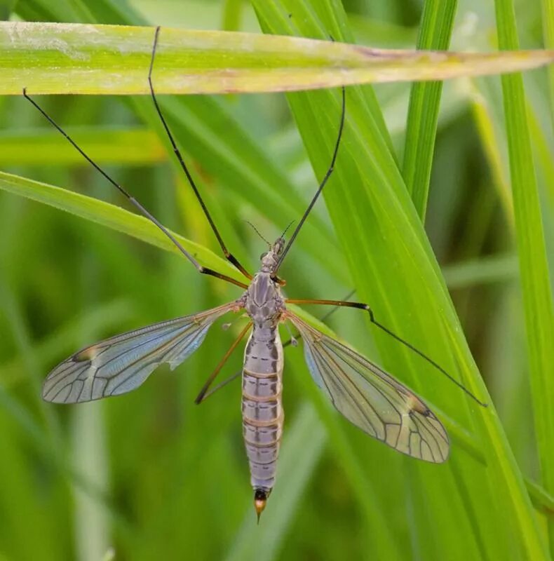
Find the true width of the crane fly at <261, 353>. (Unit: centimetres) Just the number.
4

